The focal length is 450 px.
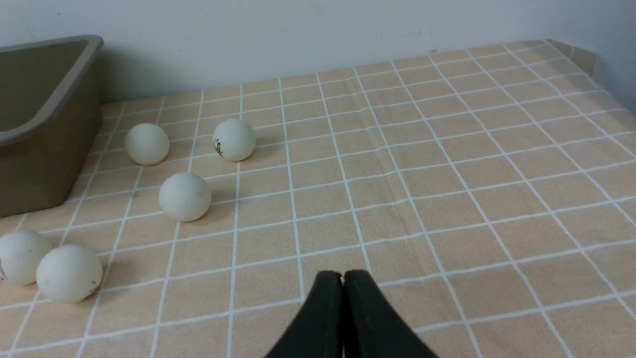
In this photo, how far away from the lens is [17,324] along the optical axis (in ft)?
1.01

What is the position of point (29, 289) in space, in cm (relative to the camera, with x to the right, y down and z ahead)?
(-21.9, 7.5, 33.1)

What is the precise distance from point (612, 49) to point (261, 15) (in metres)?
0.46

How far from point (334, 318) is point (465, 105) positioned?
420 millimetres

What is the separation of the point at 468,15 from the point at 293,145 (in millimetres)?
287

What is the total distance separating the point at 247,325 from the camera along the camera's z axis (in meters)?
0.29

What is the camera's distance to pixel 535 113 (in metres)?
0.44

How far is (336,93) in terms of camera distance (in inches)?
20.60

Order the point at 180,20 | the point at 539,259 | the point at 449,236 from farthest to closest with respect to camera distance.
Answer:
the point at 180,20
the point at 449,236
the point at 539,259

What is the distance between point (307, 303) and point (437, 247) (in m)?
0.24

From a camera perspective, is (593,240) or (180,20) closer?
(593,240)

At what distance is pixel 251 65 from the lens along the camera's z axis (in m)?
0.56

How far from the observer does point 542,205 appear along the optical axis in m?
0.34

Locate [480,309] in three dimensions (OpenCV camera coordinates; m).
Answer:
(0.094, 0.075, 0.278)

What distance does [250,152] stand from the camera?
427mm

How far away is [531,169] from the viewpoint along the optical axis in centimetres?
37.7

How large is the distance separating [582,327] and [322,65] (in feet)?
1.37

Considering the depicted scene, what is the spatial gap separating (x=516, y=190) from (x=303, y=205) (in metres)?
0.17

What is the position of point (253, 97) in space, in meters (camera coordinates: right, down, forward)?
(-0.088, -0.106, 0.537)

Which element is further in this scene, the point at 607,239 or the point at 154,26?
the point at 154,26

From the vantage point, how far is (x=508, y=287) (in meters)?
0.29

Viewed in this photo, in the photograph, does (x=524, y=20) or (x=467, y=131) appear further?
(x=524, y=20)

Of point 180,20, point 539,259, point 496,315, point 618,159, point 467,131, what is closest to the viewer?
point 496,315
